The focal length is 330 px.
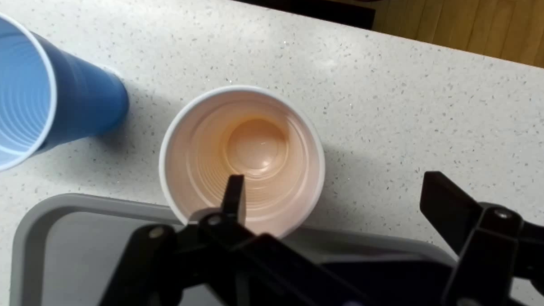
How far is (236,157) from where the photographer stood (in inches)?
11.84

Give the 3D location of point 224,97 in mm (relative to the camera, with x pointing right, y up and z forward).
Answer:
(-28, 32, 190)

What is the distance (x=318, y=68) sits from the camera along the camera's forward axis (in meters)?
0.291

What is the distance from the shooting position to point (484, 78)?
28.9cm

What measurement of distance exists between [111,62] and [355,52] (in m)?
0.217

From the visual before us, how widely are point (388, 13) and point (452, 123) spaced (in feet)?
3.108

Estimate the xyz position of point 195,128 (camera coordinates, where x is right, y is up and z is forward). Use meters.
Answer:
(-0.048, 0.015, 0.207)

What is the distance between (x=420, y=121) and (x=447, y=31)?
3.303ft

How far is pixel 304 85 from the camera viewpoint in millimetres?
293

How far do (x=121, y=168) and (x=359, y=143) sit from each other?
0.721 ft

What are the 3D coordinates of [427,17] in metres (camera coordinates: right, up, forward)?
(0.523, 0.455, 1.100)

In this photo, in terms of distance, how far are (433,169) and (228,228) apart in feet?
0.823

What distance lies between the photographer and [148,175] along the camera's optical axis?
0.305 m

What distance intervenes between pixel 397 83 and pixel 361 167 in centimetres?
8.1

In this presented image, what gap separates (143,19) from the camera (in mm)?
289

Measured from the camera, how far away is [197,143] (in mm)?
224

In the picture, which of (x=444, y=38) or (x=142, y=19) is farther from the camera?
(x=444, y=38)

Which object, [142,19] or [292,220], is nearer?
[292,220]

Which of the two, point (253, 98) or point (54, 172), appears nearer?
point (253, 98)

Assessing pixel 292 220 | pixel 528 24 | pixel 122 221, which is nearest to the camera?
pixel 292 220

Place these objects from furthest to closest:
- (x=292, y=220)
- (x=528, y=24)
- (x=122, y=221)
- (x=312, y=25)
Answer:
(x=528, y=24), (x=122, y=221), (x=312, y=25), (x=292, y=220)

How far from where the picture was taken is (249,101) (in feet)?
0.699

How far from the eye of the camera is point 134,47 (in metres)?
0.292
